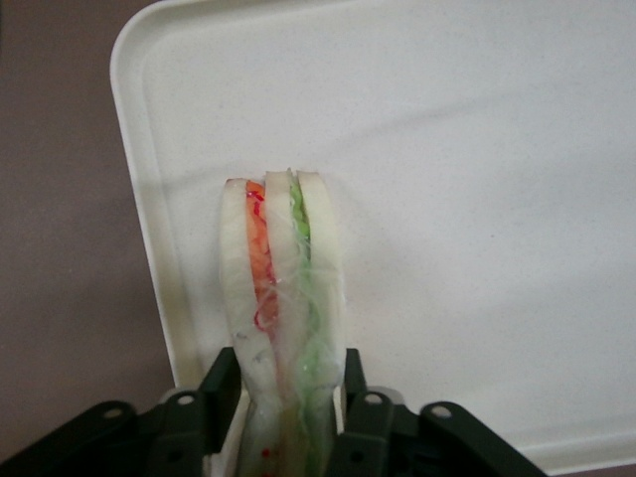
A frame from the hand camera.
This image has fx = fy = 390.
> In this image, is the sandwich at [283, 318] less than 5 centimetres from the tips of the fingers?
yep
